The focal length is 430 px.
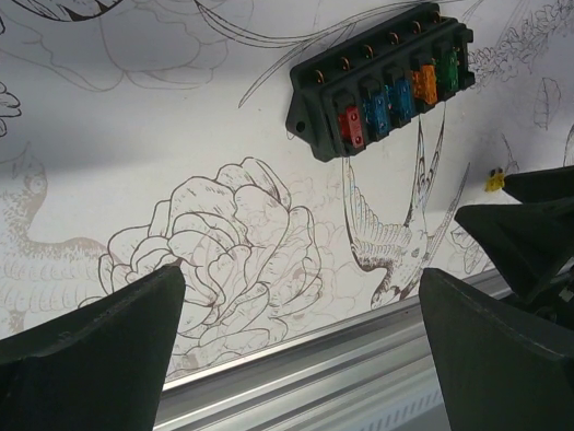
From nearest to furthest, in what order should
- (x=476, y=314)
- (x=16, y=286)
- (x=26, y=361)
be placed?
(x=26, y=361) < (x=476, y=314) < (x=16, y=286)

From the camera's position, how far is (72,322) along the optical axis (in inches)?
3.75

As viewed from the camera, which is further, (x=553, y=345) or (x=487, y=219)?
(x=487, y=219)

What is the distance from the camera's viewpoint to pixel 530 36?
0.946ft

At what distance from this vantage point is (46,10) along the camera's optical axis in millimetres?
153

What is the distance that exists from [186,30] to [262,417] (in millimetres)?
255

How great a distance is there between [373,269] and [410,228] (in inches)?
1.59

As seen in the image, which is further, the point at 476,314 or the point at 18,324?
the point at 18,324

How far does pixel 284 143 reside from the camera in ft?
0.733

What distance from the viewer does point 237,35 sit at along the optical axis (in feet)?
0.621

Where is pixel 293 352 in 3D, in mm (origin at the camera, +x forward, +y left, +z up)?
(298, -5, -96)

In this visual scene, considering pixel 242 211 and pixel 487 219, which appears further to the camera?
pixel 487 219

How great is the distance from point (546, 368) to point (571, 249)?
0.196m

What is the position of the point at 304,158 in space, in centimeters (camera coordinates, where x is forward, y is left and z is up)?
(23.4, -1.0, 3.1)

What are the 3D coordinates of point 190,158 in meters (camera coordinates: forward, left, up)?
(0.201, 0.044, 0.027)

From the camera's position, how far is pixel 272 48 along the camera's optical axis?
0.654 ft

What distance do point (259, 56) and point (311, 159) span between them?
6.2 centimetres

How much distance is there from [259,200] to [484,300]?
14.3 cm

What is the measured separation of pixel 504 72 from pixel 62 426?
316 mm

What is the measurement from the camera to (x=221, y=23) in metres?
0.183

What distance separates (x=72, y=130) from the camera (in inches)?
6.77

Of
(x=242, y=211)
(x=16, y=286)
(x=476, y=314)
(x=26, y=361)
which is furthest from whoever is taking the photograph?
(x=242, y=211)

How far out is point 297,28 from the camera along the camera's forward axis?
0.661 ft
